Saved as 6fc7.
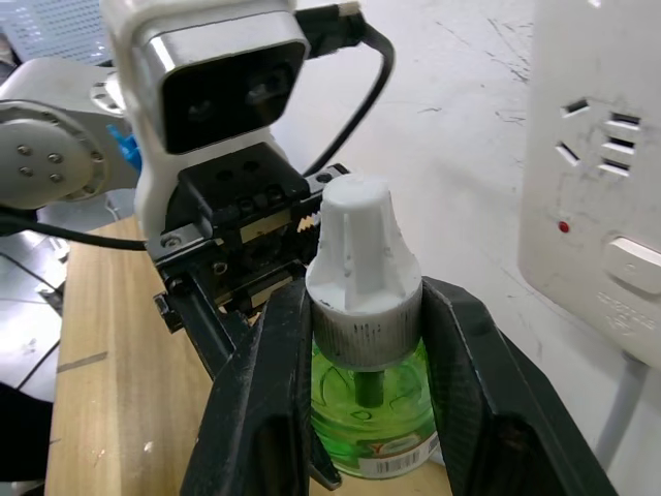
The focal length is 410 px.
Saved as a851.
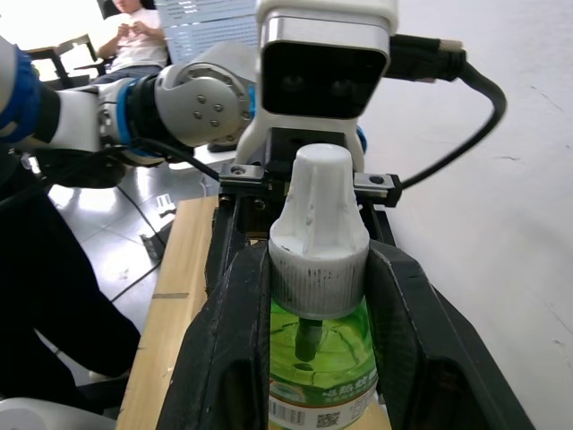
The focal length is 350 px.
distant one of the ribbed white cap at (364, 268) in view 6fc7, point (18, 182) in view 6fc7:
point (18, 182) in view 6fc7
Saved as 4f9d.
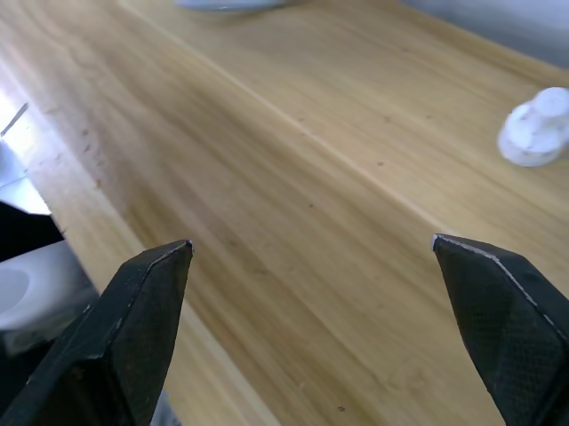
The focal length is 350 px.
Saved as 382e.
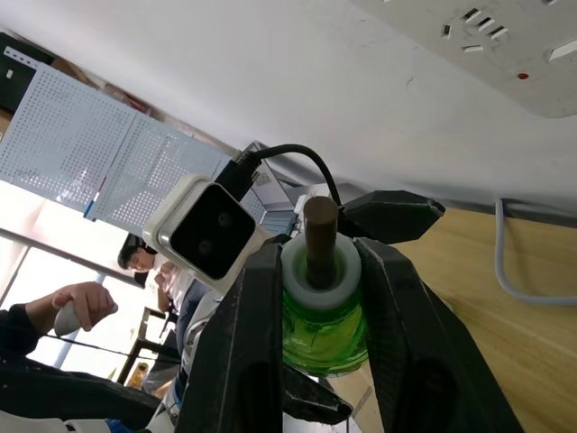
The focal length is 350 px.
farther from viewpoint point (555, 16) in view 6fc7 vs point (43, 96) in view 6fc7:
point (43, 96) in view 6fc7
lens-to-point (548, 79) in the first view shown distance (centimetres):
11.7
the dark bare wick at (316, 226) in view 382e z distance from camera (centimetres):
7.5
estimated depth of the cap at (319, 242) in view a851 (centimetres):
8.6
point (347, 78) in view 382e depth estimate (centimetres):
31.1
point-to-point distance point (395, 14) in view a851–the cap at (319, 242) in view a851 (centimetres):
7.6
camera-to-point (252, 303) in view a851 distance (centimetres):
6.9
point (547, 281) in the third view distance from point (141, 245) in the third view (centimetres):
21.6
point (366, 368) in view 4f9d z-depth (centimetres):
16.7
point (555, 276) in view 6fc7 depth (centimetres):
14.9
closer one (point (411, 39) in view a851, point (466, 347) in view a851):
point (466, 347) in view a851
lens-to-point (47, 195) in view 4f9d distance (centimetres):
27.8
